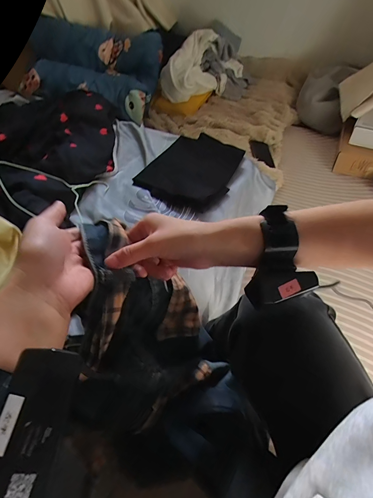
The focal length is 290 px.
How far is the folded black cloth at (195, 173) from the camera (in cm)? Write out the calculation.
Edge pixels: (154, 159), (226, 193)
Physical size ≈ 23.3 cm
Size in the image = √((226 − 154)² + (193 − 159)²) = 80 px
Depth = focal length × physical size / size in the image = 290 × 23.3 / 80 = 84.5 cm
